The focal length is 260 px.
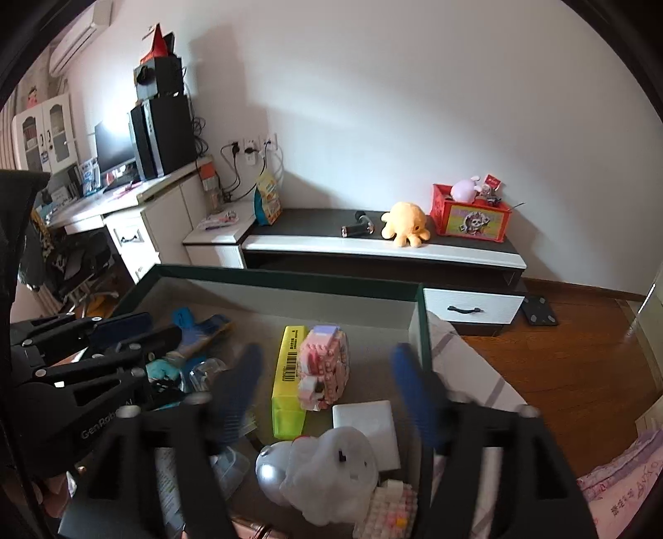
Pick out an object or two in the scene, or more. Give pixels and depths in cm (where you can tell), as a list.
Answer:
- flat white block [365, 431]
- low cabinet [372, 247]: 91.3 cm
- desk [124, 196]: 75.8 cm
- white plush [327, 468]: 8.8 cm
- red crate [470, 219]: 90.8 cm
- pink brick toy [325, 372]: 14.8 cm

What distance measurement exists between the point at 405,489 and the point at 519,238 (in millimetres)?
1478

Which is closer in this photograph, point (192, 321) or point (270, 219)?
point (192, 321)

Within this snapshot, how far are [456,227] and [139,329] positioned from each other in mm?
1074

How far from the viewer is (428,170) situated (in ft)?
3.316

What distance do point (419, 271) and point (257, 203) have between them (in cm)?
73.5

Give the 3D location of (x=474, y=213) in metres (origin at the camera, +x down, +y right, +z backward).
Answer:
(-0.289, 0.603, -0.888)

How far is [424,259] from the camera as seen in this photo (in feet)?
2.868

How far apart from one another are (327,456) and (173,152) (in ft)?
4.020

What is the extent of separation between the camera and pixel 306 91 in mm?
871

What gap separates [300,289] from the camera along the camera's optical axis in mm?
222

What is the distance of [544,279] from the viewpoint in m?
1.205

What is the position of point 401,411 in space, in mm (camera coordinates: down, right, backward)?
(94, 56, -168)

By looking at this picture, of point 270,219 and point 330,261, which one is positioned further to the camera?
point 270,219

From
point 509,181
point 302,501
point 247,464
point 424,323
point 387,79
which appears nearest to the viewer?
point 302,501

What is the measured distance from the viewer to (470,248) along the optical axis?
2.959ft

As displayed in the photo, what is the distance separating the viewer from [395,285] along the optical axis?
202 mm

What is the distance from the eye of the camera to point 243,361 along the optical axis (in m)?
0.097
